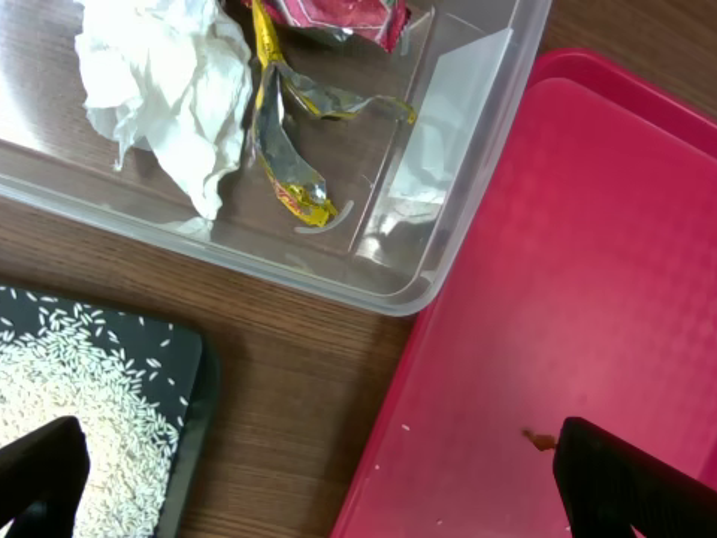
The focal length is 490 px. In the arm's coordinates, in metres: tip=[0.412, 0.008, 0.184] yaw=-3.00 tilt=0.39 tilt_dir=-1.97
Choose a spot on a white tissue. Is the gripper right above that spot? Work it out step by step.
White tissue: at (163, 51)
Going straight down, the gripper lands at: (253, 287)
Offset right in the image ≈ -0.045 m
Offset up in the image ≈ 0.118 m
Image right, in the arm's axes = (cos(yaw), sin(yaw)) = (cos(-3.00), sin(-3.00)) = (-0.990, -0.141)
Image up, in the arm's axes = (-sin(yaw), cos(yaw)) = (0.141, -0.990)
Move = offset right * image right + offset up * image up = -0.045 * (-0.990, -0.141) + 0.118 * (0.141, -0.990) = (0.061, -0.110) m
Target = tip + move = (0.412, 0.008) + (0.061, -0.110) = (0.473, -0.102) m
Length of the move = sqrt(0.061^2 + (-0.110)^2) = 0.126 m
Lined up (within 0.02 m)? 0.126 >= 0.02, so no
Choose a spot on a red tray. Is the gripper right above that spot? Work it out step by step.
Red tray: at (614, 314)
Going straight down, the gripper lands at: (253, 287)
Offset right in the image ≈ 0.250 m
Offset up in the image ≈ -0.025 m
Image right, in the arm's axes = (cos(yaw), sin(yaw)) = (cos(-3.00), sin(-3.00)) = (-0.990, -0.141)
Image up, in the arm's axes = (-sin(yaw), cos(yaw)) = (0.141, -0.990)
Move = offset right * image right + offset up * image up = 0.250 * (-0.990, -0.141) + (-0.025) * (0.141, -0.990) = (-0.251, -0.010) m
Target = tip + move = (0.412, 0.008) + (-0.251, -0.010) = (0.161, -0.002) m
Length of the move = sqrt((-0.251)^2 + (-0.010)^2) = 0.251 m
Lined up (within 0.02 m)? 0.251 >= 0.02, so no
